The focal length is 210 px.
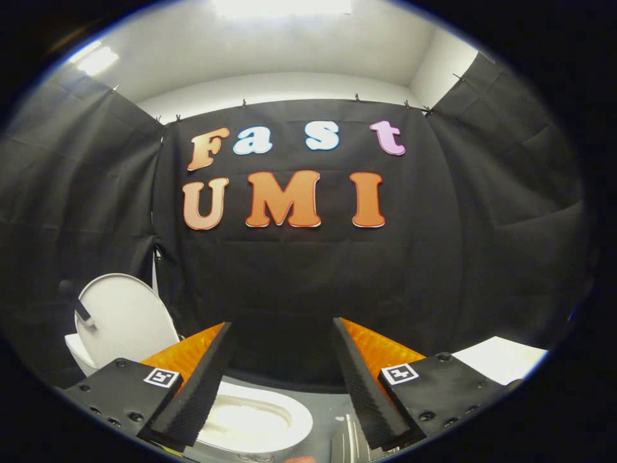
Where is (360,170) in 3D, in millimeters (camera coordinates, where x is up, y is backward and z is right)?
(351, -991, 269)

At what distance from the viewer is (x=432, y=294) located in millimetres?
899

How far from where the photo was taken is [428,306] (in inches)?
35.28

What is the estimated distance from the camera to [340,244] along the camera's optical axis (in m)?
0.984

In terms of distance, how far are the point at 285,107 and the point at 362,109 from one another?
47.0cm

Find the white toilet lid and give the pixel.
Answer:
[123,318]

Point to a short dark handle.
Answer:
(77, 302)

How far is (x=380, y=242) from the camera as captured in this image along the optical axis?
961 mm

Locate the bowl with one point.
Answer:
[256, 420]

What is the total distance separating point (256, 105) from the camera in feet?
3.520

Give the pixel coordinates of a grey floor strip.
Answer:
[333,411]

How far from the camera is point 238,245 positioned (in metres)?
1.056

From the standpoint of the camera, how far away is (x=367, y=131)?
98.9 cm

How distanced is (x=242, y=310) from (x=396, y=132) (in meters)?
1.445

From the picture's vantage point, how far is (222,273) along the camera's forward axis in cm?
106.9

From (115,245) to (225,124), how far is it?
1116 millimetres

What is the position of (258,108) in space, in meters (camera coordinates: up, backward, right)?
(0.901, -1.071, -0.288)

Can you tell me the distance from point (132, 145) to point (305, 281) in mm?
1415
